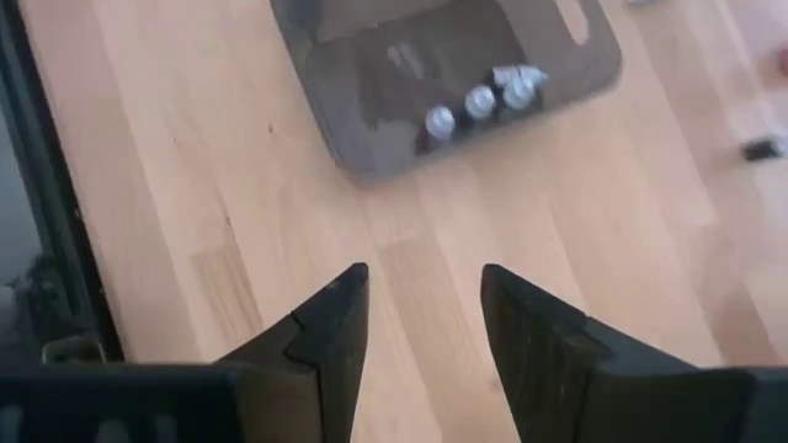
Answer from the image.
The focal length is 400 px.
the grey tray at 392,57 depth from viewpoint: 12.6 inches
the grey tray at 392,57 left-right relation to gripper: left
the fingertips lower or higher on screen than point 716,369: higher
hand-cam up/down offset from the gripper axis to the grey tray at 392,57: up 2.6 inches
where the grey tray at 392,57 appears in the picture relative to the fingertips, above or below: above
